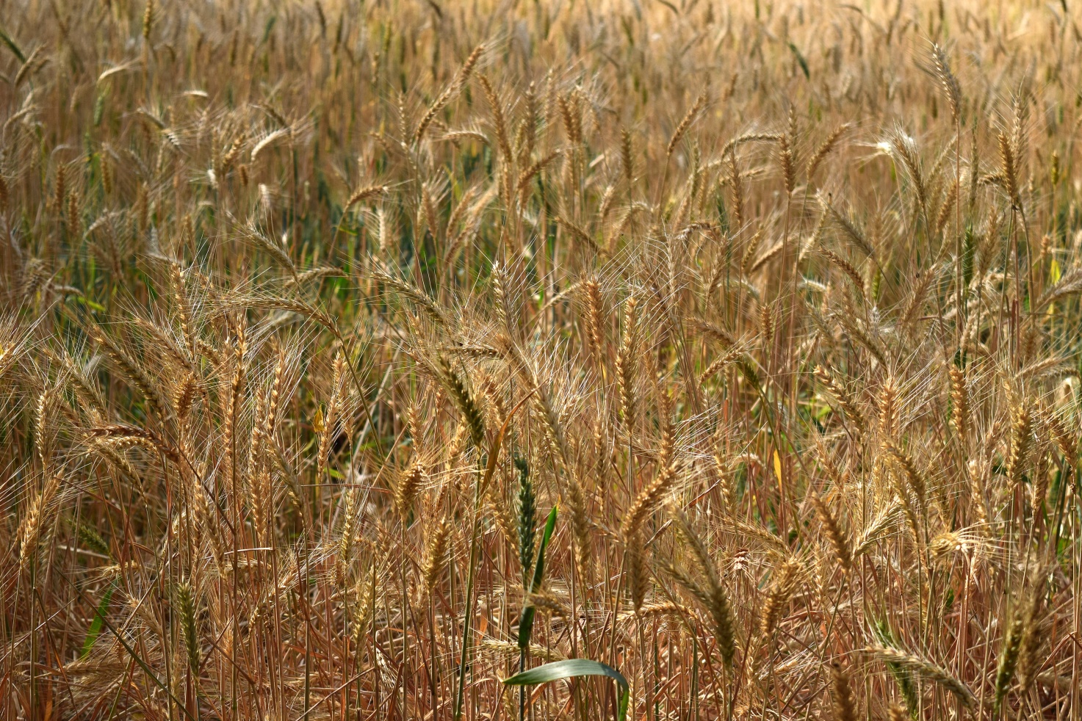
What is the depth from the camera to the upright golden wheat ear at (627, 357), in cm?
308.1
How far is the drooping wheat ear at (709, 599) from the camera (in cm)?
280.7
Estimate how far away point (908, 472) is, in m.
2.944
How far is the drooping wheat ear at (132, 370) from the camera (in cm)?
304.4
